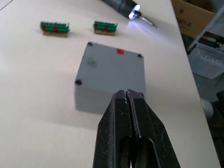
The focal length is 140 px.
The camera's distance to the flat grey lid near column 112, row 67 comes out to 6.5 inches.
The direct distance between the surface at column 116, row 79 and the flat grey lid near column 112, row 67 works out to 0.7 inches.
distance from the surface at column 56, row 32 to the surface at column 88, row 87 is roughly 6.8 inches
Of the surface at column 213, row 65 and the surface at column 88, row 87, the one nearer the lens is the surface at column 88, row 87.
Out of the surface at column 49, row 130 and the surface at column 56, row 32, the one further from the camera is the surface at column 56, row 32.
